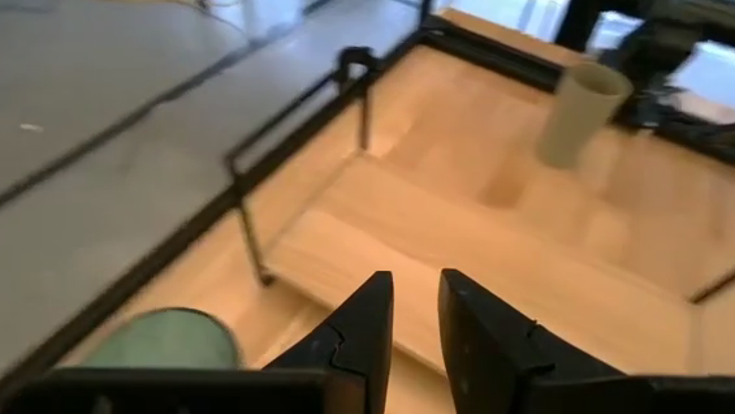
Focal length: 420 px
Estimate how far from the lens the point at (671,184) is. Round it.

0.6 metres

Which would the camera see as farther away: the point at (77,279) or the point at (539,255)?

The point at (77,279)

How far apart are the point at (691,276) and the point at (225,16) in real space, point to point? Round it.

2.7 metres

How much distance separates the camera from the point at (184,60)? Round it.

2.2 metres

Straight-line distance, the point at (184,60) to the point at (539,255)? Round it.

2.3 metres

